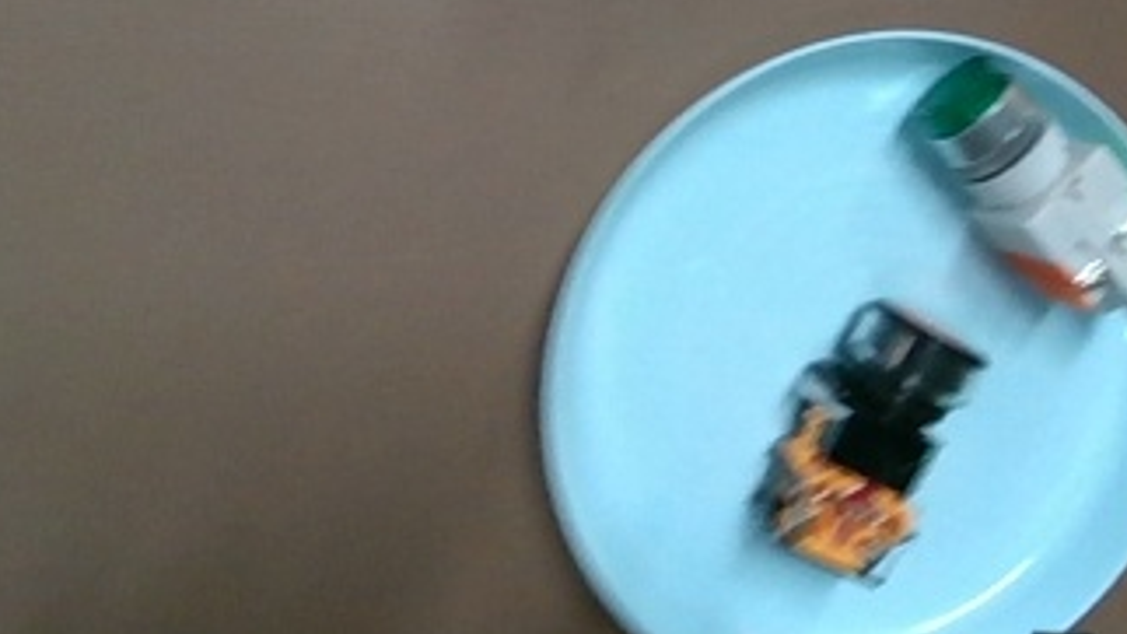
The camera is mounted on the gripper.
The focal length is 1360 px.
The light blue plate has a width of 7 inches.
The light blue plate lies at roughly 14 inches from the camera.
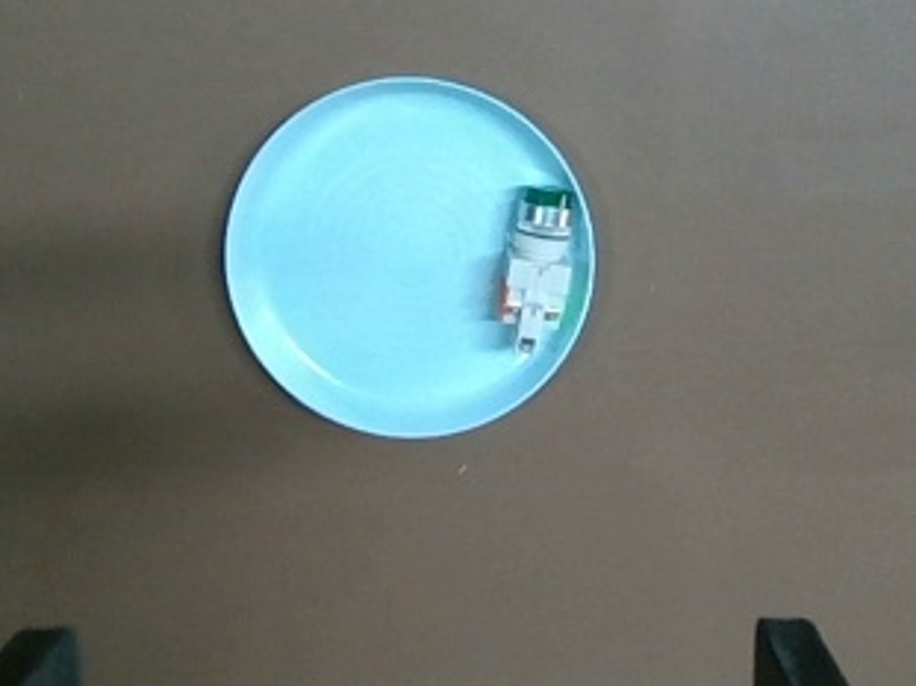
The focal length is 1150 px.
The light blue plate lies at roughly 23 inches from the camera.
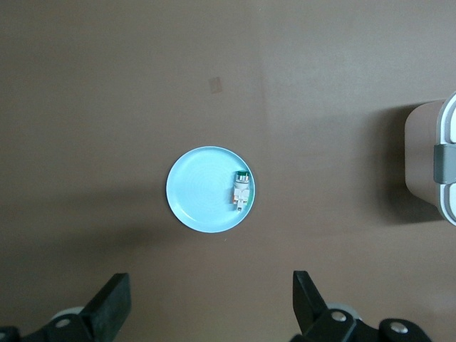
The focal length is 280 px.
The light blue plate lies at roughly 23 inches from the camera.
